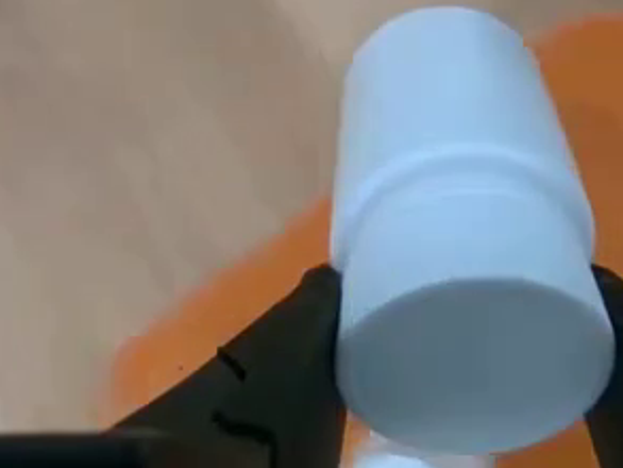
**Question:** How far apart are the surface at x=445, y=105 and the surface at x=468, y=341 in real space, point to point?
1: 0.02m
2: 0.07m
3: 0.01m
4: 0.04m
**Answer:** 4

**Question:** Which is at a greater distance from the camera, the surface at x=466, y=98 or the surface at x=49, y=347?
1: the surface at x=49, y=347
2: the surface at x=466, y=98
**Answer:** 1

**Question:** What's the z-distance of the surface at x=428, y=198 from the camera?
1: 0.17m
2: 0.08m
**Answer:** 2

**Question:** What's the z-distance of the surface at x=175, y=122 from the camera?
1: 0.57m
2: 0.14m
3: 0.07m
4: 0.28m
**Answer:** 4

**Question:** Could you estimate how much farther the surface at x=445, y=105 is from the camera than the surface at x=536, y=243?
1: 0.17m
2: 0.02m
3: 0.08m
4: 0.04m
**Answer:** 2

